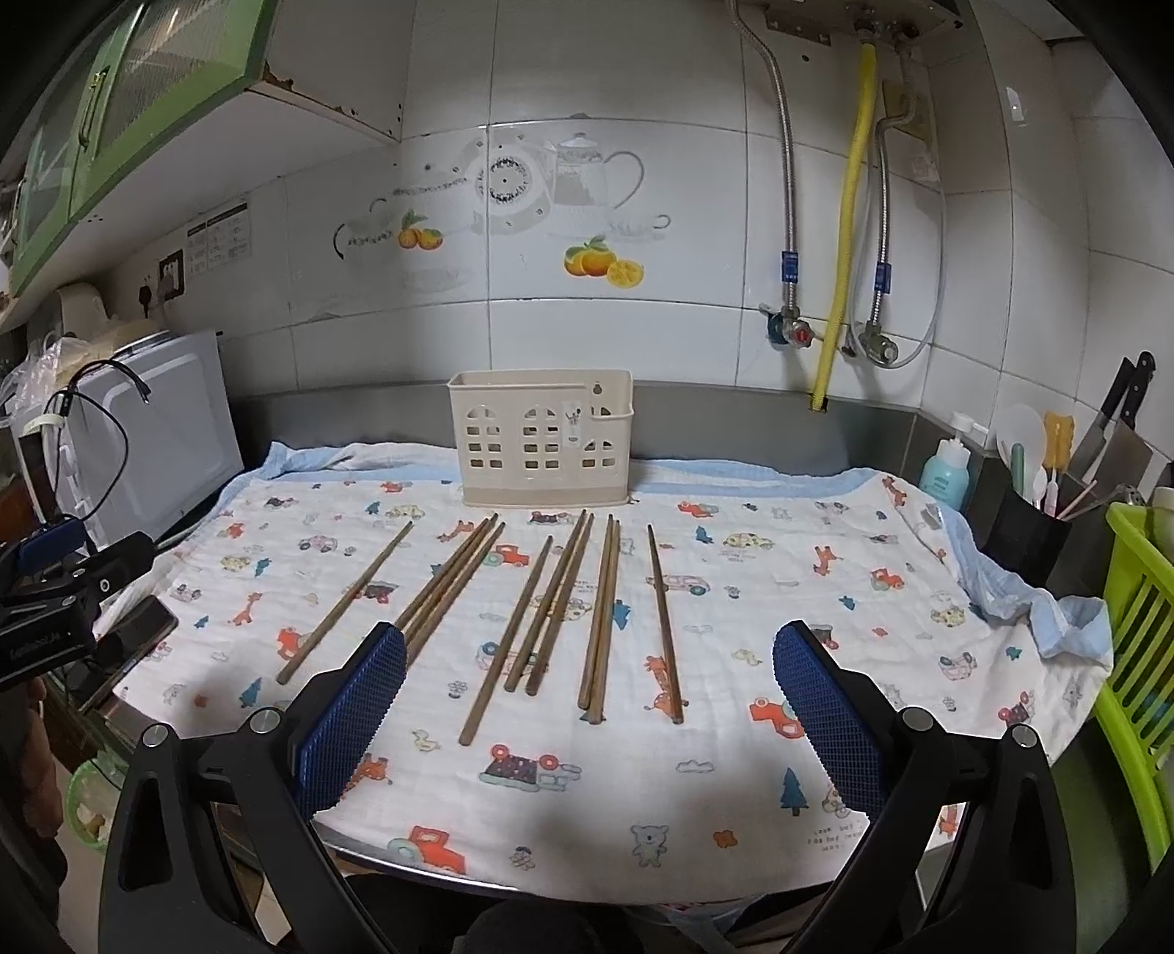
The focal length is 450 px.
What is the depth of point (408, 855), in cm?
17.3
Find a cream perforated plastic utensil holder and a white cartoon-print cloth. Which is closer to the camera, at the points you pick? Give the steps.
Cream perforated plastic utensil holder: pixel (540, 439), depth ≈ 46.9 cm
White cartoon-print cloth: pixel (629, 809), depth ≈ 20.9 cm
Depths: 20.9 < 46.9
Closer to the camera: white cartoon-print cloth
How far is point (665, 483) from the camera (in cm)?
56.3
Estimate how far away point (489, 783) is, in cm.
22.3
